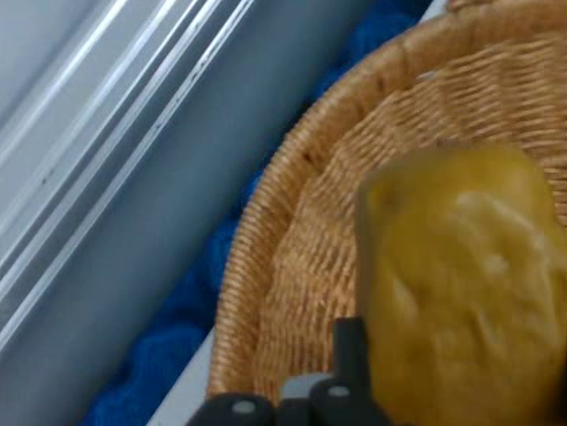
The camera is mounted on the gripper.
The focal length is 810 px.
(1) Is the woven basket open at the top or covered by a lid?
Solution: The woven basket is open at the top.
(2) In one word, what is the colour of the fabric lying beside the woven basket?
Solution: Blue
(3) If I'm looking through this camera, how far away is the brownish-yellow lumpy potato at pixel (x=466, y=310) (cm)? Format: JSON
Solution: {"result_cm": 15.7}
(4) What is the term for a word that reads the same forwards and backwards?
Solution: Such a word is called a palindrome.
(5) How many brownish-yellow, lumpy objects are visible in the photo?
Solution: One object.
